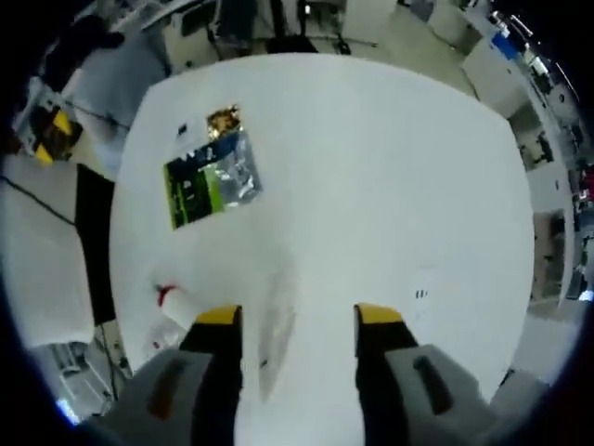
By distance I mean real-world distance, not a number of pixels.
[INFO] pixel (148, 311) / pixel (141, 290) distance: 0.041 m
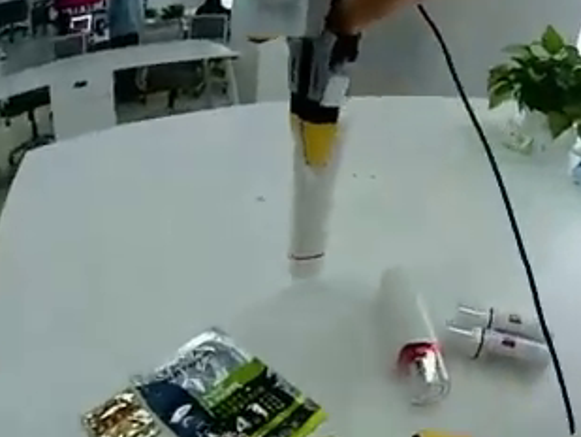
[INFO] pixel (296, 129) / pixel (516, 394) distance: 0.350 m
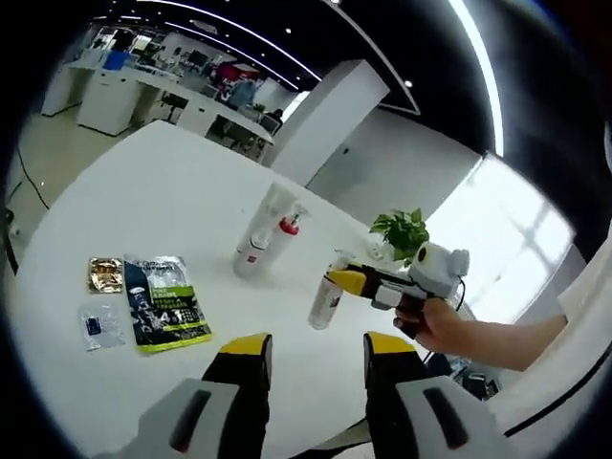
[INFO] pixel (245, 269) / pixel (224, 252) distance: 0.064 m
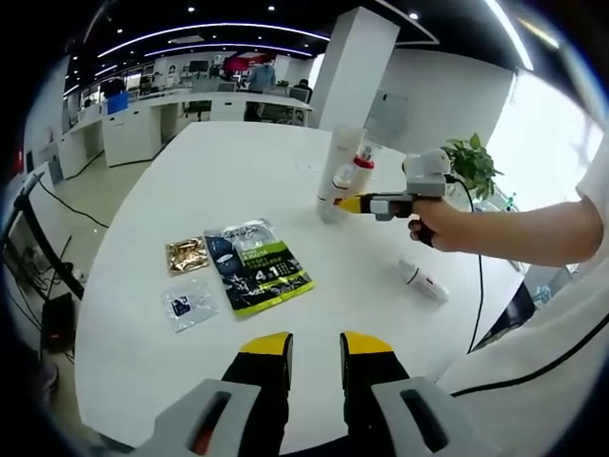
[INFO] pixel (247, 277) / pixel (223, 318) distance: 0.066 m
